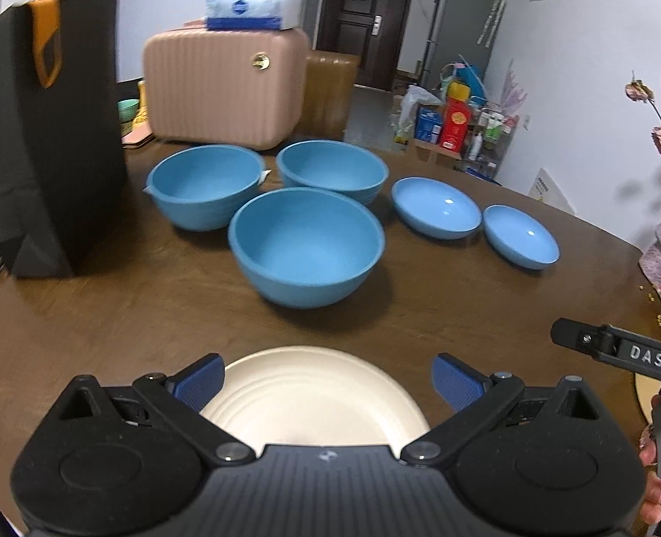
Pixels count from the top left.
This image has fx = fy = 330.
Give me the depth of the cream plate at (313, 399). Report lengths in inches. ~10.3 inches.
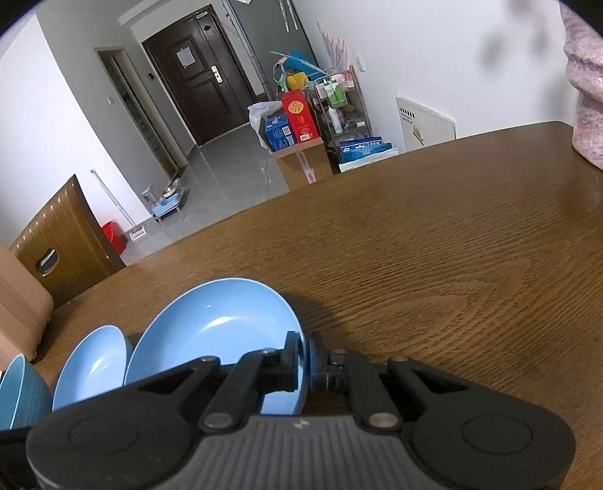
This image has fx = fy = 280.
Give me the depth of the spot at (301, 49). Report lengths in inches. ~77.4 inches.
